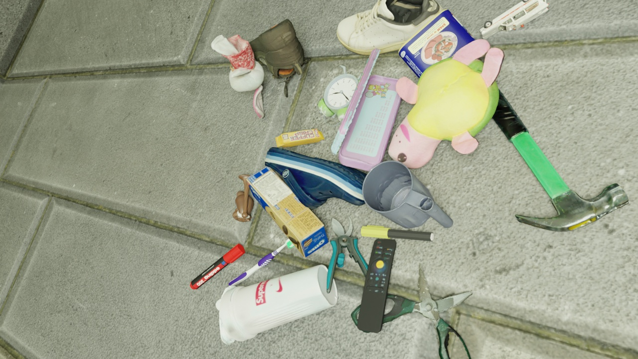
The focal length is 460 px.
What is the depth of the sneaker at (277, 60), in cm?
102.0
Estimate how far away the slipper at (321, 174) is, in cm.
84.0
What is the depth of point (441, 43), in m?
0.766
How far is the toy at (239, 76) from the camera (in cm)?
100.2
